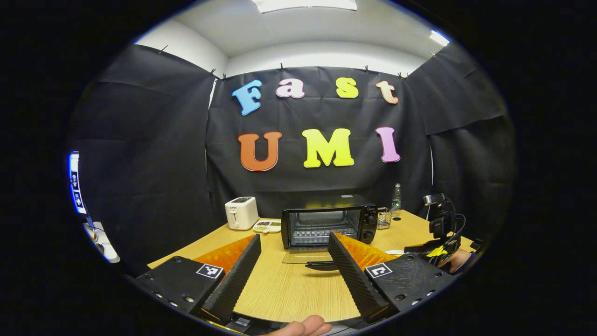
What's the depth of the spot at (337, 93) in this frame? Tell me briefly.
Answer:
I'd estimate 37.6 in.
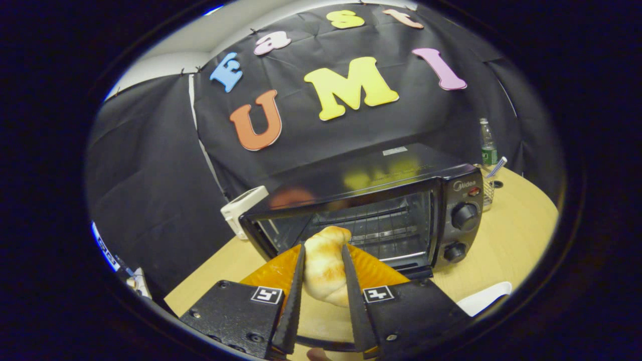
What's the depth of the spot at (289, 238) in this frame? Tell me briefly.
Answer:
I'd estimate 10.9 in.
